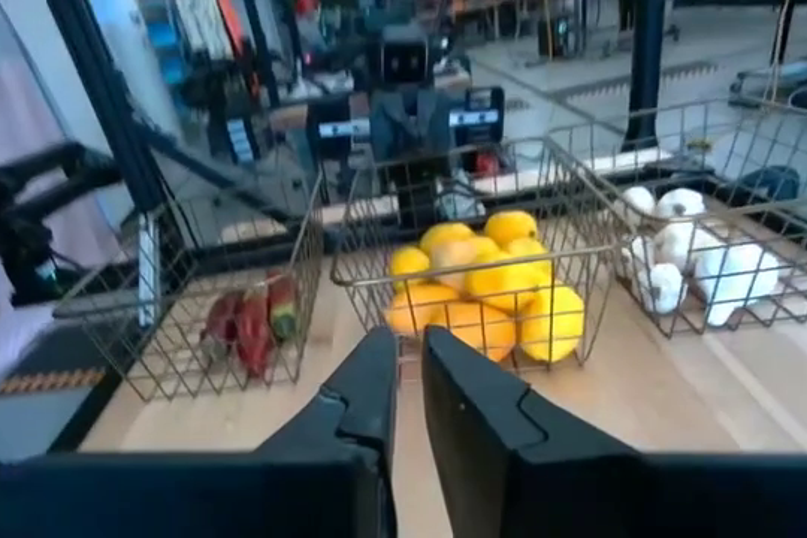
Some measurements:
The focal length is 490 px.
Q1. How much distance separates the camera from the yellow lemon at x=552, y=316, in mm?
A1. Around 365 mm.

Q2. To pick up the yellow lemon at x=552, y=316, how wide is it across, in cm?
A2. 4.7 cm

